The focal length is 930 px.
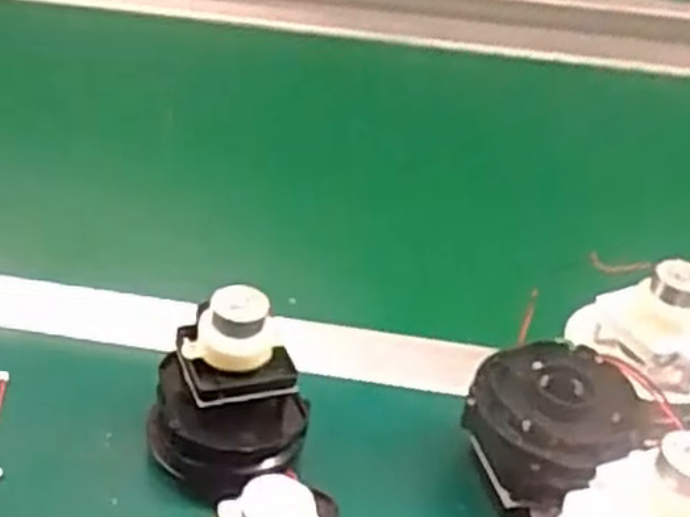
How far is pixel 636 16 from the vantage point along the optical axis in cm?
88.9

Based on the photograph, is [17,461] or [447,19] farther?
[447,19]

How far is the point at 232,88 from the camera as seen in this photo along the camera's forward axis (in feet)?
2.813

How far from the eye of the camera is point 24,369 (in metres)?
0.433

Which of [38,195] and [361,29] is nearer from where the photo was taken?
[361,29]

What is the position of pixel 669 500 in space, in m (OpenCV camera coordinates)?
(0.111, 0.085, 0.343)

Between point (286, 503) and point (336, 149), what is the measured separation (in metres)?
0.656

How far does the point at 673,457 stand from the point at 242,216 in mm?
769

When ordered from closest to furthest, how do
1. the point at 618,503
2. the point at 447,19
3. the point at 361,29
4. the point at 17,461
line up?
the point at 618,503, the point at 17,461, the point at 361,29, the point at 447,19

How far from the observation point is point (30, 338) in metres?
0.453

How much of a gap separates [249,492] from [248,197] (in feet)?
2.476

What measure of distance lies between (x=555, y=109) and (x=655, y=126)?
8.3 cm

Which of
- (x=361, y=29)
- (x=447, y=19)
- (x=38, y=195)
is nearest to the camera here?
(x=361, y=29)

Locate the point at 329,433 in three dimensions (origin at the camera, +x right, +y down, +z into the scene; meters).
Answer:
(-0.008, 0.083, 0.443)

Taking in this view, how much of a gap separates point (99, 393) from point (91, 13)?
441 millimetres

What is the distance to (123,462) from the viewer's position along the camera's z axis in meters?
0.408

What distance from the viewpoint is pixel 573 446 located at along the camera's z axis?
0.386 meters

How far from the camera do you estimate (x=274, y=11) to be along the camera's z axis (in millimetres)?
765

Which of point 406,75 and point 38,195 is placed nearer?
point 406,75

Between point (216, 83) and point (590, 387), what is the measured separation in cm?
56.7

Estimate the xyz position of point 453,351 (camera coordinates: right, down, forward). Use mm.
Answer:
(55, 49, 498)

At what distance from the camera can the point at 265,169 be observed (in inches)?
38.58

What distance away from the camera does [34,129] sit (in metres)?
0.872
